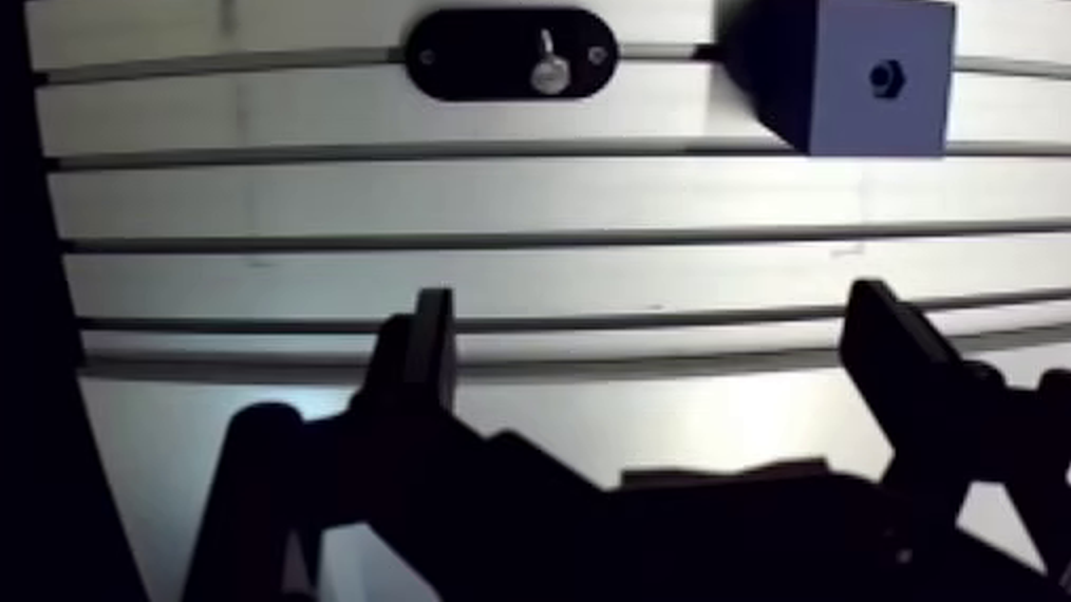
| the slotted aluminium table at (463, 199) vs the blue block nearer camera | The blue block |
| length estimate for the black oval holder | 10.7 cm |
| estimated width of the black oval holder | 4.6 cm |
